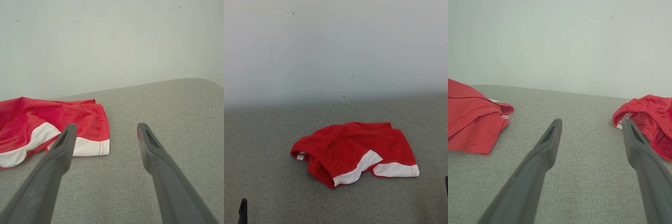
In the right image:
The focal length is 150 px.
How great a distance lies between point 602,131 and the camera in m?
0.305

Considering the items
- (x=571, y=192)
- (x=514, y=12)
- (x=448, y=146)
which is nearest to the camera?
(x=571, y=192)

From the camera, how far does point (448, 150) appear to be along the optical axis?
0.864ft

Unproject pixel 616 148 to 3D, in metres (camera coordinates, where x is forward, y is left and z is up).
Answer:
(0.270, -0.103, -0.067)

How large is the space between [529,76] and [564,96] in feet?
0.826

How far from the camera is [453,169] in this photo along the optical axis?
237 mm

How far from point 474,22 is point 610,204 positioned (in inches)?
25.74

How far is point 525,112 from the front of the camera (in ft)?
1.163

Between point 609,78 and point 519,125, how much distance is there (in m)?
0.440

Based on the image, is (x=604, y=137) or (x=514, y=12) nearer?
(x=604, y=137)

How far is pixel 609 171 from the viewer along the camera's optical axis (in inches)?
9.20

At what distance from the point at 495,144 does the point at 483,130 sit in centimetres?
3.1

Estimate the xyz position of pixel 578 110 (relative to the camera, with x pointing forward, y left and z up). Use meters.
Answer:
(0.372, -0.046, 0.003)

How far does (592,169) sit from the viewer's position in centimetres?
23.6

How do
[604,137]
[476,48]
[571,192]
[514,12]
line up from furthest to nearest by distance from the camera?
[476,48] > [514,12] > [604,137] > [571,192]

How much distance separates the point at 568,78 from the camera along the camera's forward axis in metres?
0.623

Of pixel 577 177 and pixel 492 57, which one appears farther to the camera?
pixel 492 57

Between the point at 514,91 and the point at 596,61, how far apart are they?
325mm

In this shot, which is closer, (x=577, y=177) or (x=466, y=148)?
(x=577, y=177)

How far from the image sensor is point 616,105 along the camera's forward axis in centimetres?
41.0

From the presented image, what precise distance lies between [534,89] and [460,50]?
34.9 cm

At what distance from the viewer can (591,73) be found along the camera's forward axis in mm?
606

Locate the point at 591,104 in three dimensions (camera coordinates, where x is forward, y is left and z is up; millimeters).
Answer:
(404, -84, 19)
